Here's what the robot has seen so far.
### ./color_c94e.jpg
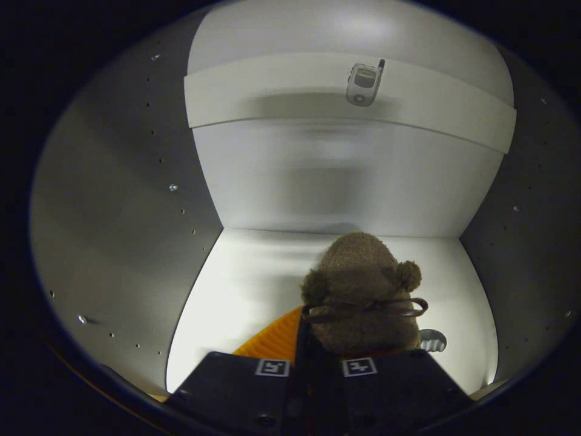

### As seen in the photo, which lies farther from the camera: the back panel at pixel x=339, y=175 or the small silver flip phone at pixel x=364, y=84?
the back panel

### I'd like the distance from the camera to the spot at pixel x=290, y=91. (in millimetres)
117 mm

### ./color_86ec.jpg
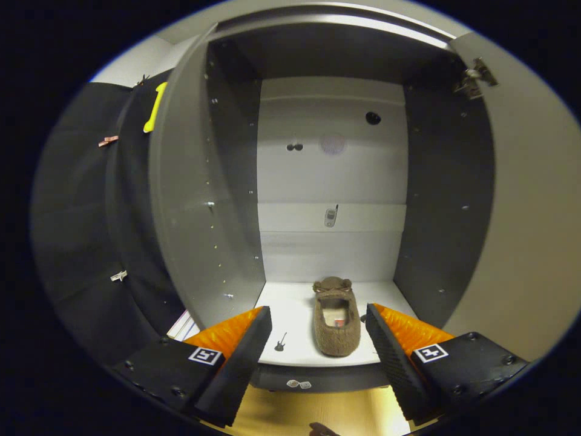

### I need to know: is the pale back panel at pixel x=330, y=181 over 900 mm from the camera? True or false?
false

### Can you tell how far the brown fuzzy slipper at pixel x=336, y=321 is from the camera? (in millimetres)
304 mm

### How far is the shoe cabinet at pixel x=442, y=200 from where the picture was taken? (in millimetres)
246 mm

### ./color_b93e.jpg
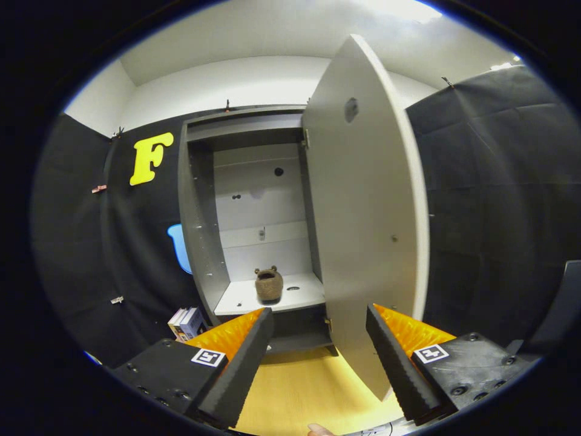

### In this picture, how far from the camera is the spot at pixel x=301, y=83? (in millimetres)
1054 mm

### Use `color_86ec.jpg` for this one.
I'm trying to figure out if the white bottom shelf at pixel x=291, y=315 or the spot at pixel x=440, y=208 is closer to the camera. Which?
the spot at pixel x=440, y=208

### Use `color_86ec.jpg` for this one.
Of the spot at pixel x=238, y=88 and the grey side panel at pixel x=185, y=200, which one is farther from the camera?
the spot at pixel x=238, y=88

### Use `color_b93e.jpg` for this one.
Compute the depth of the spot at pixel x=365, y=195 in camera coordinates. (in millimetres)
248 mm

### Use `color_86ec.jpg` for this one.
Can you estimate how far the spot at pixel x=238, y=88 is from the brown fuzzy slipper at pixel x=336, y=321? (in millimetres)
502 mm

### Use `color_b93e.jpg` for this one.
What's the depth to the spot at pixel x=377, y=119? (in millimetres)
190 mm

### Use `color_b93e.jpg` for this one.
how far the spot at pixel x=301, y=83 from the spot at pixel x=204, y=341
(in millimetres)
1494 mm

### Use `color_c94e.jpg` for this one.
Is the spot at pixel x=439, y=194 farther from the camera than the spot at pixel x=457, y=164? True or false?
true

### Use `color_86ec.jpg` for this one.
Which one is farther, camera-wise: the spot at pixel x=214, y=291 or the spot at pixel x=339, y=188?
the spot at pixel x=339, y=188

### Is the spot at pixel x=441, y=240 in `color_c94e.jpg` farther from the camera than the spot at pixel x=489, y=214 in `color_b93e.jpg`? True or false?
false

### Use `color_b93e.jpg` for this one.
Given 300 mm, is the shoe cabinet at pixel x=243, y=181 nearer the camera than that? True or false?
false

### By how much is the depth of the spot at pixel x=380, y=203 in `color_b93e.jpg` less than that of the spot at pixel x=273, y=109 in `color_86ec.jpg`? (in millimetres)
164 mm

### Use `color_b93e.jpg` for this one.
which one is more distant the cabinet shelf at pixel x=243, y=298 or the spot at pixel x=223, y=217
the spot at pixel x=223, y=217

